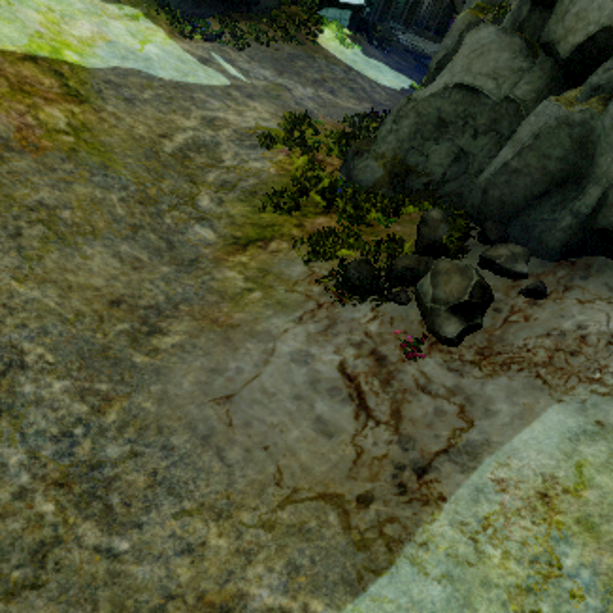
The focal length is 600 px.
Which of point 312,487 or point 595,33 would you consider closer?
point 312,487

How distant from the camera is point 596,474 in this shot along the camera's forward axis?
22.6 feet

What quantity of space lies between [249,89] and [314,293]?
10417mm

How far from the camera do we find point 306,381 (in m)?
8.29

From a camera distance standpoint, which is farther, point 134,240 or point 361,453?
point 134,240

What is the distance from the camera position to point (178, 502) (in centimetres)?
690

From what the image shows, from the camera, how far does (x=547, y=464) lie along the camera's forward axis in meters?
7.02

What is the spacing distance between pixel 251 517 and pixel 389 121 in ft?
31.5

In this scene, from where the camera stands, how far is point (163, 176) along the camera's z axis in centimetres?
1246

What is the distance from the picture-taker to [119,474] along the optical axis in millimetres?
7085

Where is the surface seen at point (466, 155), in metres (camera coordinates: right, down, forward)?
(3.45, -3.26, 12.33)

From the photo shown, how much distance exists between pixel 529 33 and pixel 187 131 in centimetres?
831

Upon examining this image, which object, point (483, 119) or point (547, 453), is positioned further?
point (483, 119)

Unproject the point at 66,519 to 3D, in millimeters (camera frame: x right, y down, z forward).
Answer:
(-2284, 1997, 6478)

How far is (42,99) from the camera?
12052mm

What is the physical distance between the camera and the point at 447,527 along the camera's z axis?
21.9 ft

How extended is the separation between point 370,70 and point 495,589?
73.2 ft

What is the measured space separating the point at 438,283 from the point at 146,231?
5340mm

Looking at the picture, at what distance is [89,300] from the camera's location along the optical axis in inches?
350

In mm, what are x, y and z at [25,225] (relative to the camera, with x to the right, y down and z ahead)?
(-4152, -1282, 9340)

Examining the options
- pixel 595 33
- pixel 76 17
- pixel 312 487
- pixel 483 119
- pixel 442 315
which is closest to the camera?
pixel 312 487

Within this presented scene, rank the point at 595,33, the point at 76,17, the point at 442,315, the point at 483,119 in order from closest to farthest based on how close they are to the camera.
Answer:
1. the point at 442,315
2. the point at 595,33
3. the point at 483,119
4. the point at 76,17

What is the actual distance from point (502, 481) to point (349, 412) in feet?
6.51
